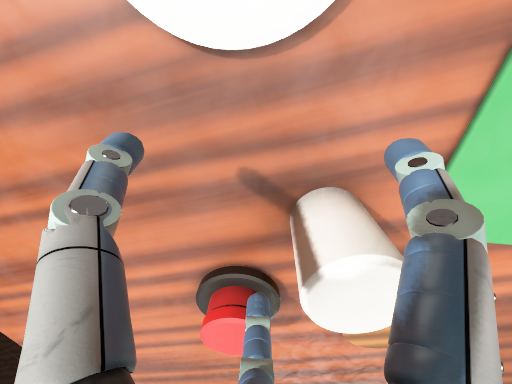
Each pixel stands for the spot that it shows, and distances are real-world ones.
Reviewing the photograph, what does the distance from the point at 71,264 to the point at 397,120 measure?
203 mm

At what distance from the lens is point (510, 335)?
294 millimetres

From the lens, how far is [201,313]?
29.5 centimetres

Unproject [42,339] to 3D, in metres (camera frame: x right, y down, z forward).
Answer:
(-0.041, 0.029, 0.042)

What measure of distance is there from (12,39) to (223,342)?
30.2cm

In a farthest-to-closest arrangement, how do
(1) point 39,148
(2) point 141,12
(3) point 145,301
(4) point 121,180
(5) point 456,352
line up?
(3) point 145,301 → (1) point 39,148 → (2) point 141,12 → (4) point 121,180 → (5) point 456,352

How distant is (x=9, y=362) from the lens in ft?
4.36

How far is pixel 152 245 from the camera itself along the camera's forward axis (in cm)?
23.8

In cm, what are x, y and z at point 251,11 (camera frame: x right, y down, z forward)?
(-0.3, -10.6, 12.8)

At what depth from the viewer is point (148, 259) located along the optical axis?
248 millimetres

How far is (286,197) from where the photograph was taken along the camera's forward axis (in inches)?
7.97

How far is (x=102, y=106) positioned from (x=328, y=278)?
20.2 centimetres

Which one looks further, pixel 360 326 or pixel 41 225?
pixel 41 225

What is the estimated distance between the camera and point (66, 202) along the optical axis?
65 millimetres

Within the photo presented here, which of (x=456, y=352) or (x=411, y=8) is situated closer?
(x=456, y=352)

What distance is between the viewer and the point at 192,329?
0.31 meters

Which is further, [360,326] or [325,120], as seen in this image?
[325,120]

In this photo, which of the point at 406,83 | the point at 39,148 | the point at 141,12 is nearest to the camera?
the point at 141,12

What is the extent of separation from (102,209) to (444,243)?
3.87 inches

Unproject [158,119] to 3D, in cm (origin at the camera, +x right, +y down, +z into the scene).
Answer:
(-7.7, -5.7, 17.2)

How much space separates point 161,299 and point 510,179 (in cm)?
37.8

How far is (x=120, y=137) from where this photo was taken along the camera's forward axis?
10.5 cm
